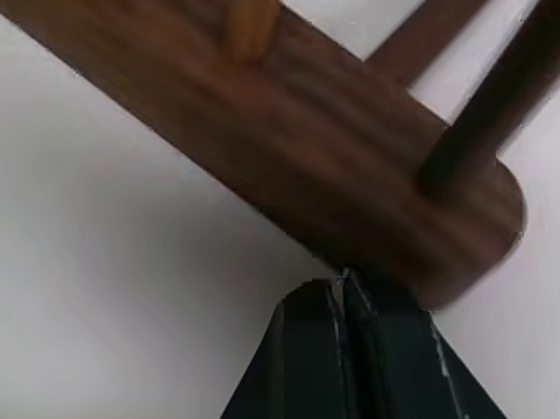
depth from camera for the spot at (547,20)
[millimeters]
About 71 mm.
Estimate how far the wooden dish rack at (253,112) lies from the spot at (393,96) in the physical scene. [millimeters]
Approximately 22 mm.
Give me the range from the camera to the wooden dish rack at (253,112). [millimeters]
About 102 mm from the camera.
